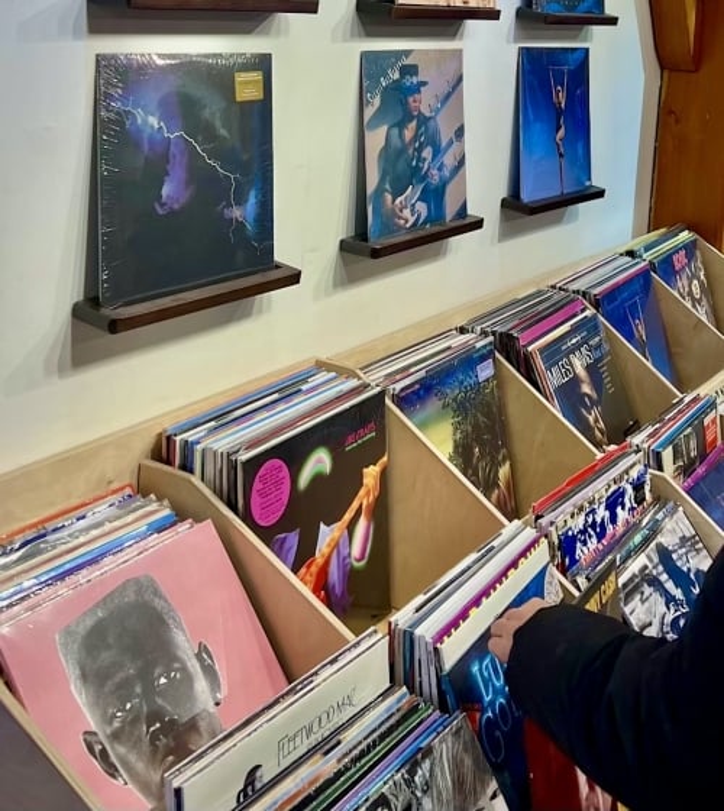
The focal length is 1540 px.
Judging by eye, the point at (316, 86) is 8 ft from the camera.
A string stretched from the red album cover at (559, 778) to the album cover with guitarist at (413, 139) would measure 3 ft.
Out of the album cover with guitarist at (413, 139) and the red album cover at (559, 778), the one further from the camera is the album cover with guitarist.
The point at (619, 594) appears at a camera distance of 7 ft.
